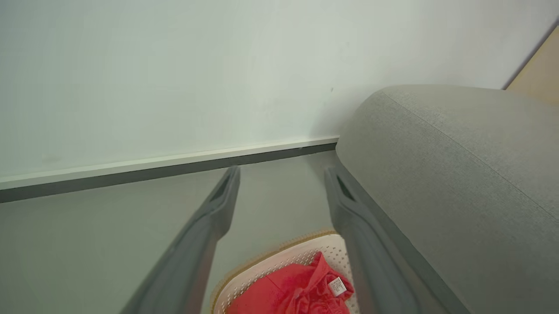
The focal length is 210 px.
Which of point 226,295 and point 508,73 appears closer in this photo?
point 226,295

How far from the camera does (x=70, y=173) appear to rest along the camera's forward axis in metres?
0.445

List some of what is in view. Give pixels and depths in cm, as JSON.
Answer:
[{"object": "clothing", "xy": [296, 290], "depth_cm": 35.0}]

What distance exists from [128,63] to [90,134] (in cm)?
17.5

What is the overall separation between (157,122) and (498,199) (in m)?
0.664

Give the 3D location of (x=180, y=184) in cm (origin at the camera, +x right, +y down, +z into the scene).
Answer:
(-27.5, 4.6, 57.2)

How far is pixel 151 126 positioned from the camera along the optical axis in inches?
18.31

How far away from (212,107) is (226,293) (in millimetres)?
387

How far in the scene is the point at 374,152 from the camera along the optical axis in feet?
1.646

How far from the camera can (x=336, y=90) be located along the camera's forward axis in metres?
0.625

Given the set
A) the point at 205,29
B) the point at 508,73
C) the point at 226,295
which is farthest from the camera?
the point at 508,73

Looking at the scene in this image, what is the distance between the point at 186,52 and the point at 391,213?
0.548 metres

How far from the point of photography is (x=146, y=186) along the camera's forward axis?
543mm

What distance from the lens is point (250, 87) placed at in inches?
19.79

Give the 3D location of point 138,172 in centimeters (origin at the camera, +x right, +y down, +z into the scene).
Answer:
(-36.7, 1.2, 53.4)

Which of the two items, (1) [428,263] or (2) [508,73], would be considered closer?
(1) [428,263]

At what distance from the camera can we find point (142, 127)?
1.500 feet

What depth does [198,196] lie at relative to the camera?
0.550m
